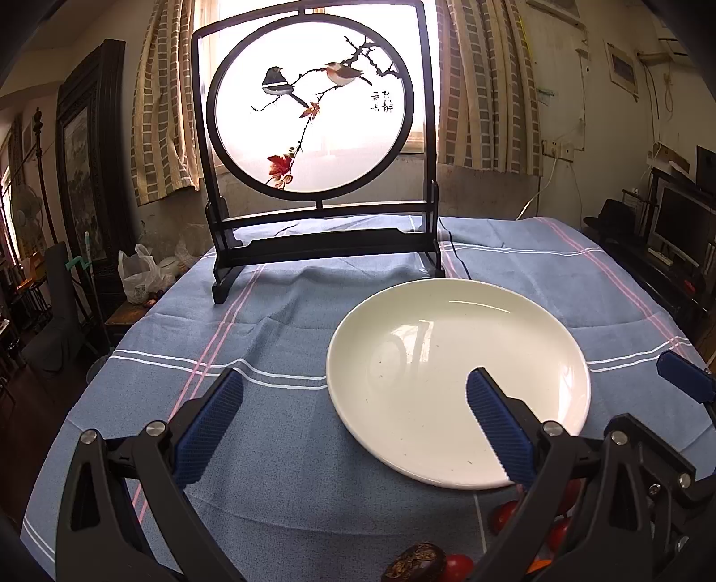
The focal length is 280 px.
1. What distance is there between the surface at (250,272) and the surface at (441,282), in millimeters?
The distance is about 318mm.
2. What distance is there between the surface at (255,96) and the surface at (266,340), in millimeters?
The distance is about 335mm.
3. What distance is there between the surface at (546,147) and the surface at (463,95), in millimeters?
The distance is about 477mm.
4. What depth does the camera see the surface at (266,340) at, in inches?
Roughly 11.9in from the viewpoint.
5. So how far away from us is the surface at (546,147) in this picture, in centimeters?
The surface at (546,147) sits about 84.2cm away.
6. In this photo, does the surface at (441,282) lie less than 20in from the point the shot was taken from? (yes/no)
yes
